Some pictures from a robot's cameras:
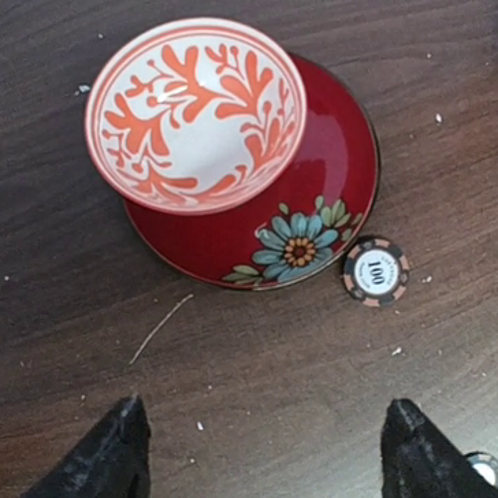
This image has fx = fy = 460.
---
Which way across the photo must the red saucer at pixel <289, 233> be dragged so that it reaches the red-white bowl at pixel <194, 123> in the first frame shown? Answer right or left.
left
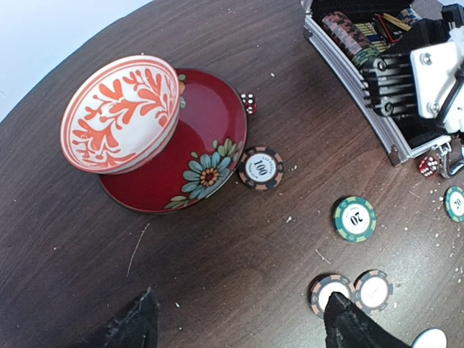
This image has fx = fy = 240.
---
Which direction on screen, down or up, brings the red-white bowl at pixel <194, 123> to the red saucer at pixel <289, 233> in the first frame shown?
down
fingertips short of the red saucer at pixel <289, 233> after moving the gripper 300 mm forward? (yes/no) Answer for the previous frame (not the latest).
No.
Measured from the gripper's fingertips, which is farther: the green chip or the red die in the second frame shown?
green chip
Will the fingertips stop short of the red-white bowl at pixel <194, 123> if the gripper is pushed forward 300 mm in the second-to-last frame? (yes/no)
No.
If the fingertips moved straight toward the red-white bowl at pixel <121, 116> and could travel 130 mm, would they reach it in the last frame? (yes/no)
No.
